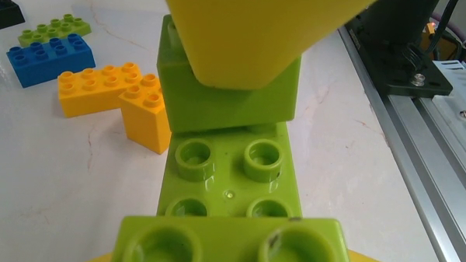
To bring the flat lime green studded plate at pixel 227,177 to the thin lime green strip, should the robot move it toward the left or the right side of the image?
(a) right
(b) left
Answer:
(b)
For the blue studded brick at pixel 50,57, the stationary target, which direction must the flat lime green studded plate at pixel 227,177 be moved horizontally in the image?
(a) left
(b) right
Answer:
(a)
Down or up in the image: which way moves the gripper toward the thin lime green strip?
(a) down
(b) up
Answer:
(b)
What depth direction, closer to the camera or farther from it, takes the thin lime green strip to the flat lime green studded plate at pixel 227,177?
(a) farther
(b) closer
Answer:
(b)
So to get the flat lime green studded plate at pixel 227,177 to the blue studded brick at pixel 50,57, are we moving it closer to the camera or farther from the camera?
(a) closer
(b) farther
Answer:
(b)
